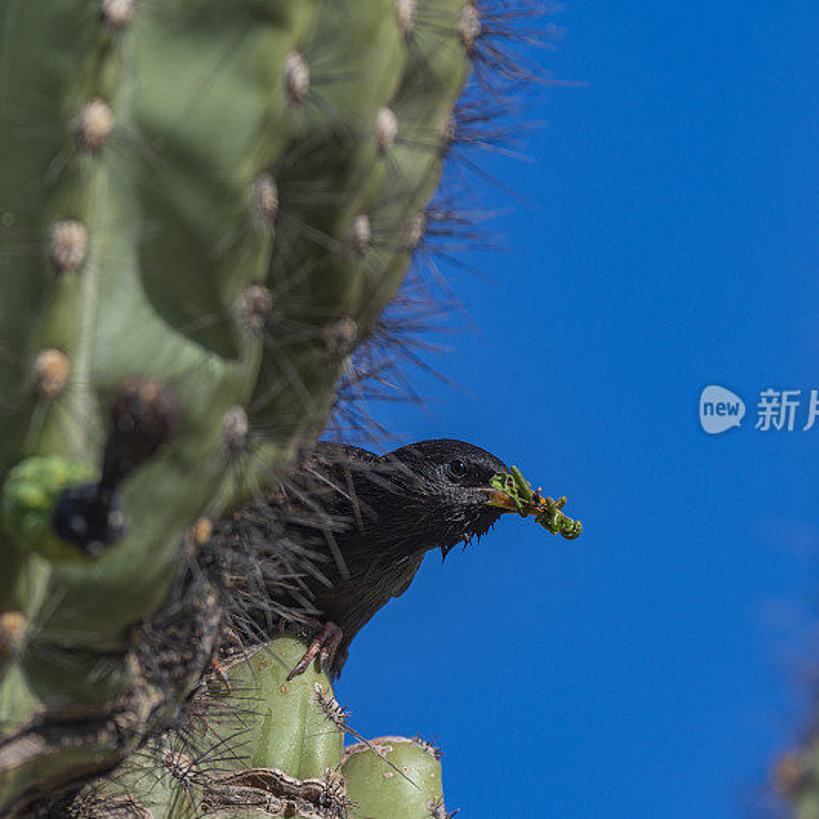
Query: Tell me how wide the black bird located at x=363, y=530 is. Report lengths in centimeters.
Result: Maybe 5.8 centimeters.
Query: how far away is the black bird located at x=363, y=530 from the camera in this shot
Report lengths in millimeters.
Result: I'd say 753 millimeters.
